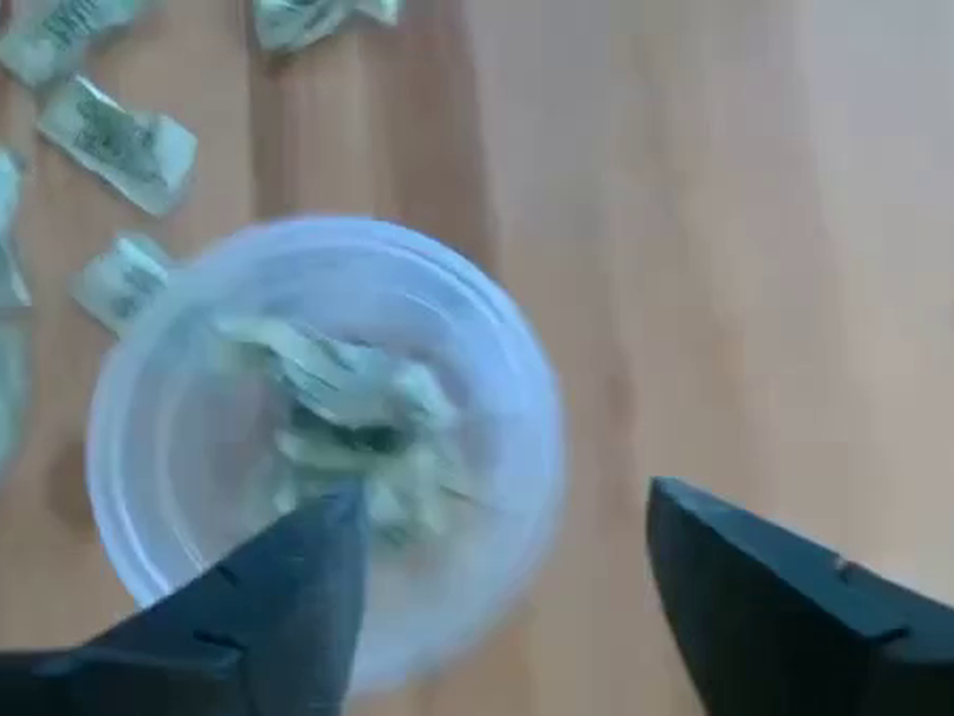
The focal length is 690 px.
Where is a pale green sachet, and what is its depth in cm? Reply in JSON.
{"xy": [134, 147], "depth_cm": 24.8}
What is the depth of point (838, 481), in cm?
24.8
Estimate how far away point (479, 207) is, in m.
0.256
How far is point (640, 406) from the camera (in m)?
0.248
